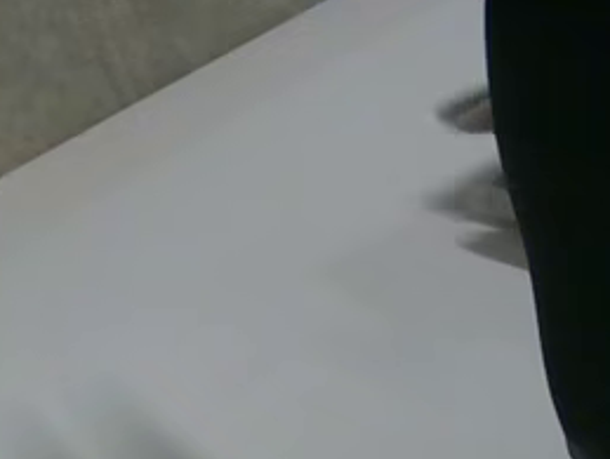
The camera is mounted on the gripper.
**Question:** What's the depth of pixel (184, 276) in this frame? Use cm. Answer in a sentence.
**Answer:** Pixel (184, 276) lies at roughly 37.3cm from the camera.

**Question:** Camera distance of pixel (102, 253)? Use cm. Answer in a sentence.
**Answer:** The estimated depth of pixel (102, 253) from the camera is 43.6cm.

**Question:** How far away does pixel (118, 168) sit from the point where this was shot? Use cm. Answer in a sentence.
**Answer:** Pixel (118, 168) sits 57.2cm from the camera.

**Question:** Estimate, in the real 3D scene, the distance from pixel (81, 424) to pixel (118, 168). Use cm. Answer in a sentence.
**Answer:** distance from pixel (81, 424) to pixel (118, 168) is roughly 29.6cm

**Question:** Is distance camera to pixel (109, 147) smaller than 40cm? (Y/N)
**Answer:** N.

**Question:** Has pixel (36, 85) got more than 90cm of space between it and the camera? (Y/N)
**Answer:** N.

